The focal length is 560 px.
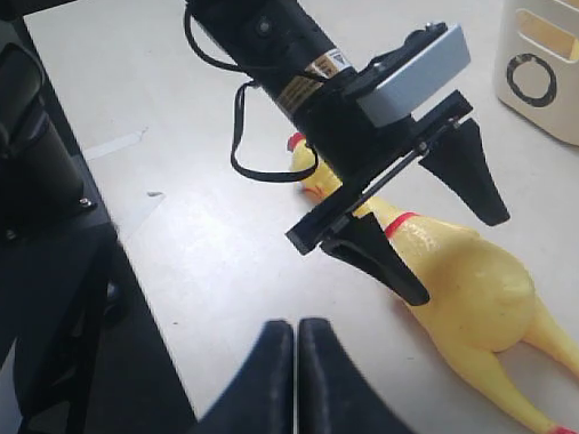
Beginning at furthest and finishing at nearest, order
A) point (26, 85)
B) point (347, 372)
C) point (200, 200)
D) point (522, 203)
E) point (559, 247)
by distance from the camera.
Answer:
point (200, 200)
point (522, 203)
point (559, 247)
point (26, 85)
point (347, 372)

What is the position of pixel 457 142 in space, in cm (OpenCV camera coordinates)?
(9.7, -4.3, 32.5)

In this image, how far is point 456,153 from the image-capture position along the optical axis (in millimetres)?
330

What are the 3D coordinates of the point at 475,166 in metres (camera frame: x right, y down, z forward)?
(0.110, -0.030, 0.333)

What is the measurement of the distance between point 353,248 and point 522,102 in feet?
1.158

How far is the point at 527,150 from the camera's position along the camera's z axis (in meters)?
0.577

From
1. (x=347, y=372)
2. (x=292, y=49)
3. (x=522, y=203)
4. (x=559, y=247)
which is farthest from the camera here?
(x=522, y=203)

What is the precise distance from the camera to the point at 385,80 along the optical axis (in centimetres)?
29.1

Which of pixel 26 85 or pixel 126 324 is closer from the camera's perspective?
pixel 26 85

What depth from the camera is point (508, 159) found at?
571 millimetres

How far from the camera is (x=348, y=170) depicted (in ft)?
1.089

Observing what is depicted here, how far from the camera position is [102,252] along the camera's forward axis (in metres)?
0.529

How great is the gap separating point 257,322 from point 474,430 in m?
0.182

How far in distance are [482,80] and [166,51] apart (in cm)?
41.1

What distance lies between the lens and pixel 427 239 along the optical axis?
437mm

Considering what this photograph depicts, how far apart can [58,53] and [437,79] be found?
64.6cm

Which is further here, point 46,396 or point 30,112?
point 46,396

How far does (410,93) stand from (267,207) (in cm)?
28.1

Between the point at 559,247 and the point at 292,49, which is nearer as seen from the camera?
the point at 292,49

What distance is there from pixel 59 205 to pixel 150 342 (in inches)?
6.02

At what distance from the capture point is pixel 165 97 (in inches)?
27.23

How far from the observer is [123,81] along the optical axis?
722 mm

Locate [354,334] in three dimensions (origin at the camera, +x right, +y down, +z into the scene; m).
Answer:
(0.052, 0.094, 0.454)
